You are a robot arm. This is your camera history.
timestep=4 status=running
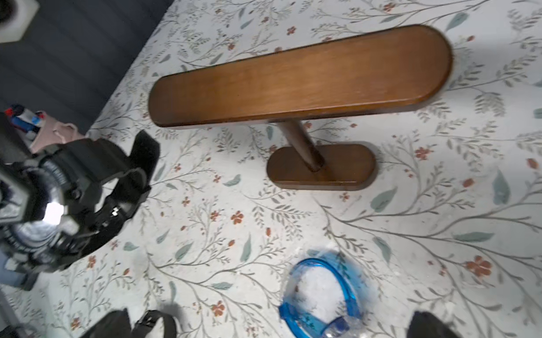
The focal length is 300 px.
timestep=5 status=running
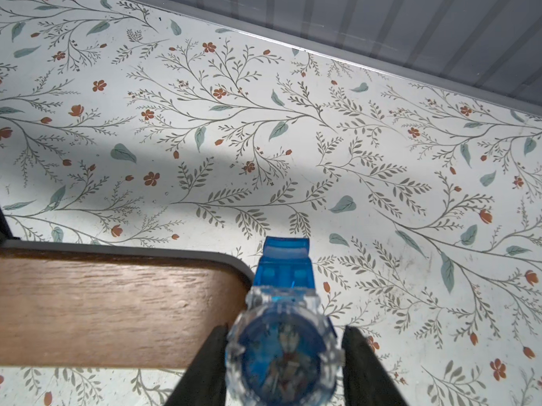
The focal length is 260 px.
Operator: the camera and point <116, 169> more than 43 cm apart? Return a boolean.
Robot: false
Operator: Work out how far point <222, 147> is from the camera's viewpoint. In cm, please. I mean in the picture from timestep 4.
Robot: about 42.9 cm
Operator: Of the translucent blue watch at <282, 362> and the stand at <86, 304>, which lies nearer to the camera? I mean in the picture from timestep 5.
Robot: the translucent blue watch
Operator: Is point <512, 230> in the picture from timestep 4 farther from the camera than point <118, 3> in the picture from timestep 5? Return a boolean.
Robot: false
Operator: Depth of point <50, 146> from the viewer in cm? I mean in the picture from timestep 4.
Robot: about 14.4 cm
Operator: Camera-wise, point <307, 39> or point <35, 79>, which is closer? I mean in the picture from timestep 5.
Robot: point <35, 79>
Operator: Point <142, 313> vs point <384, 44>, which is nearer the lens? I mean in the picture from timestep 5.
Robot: point <142, 313>
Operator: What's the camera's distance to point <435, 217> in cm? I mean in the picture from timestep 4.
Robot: about 27.1 cm
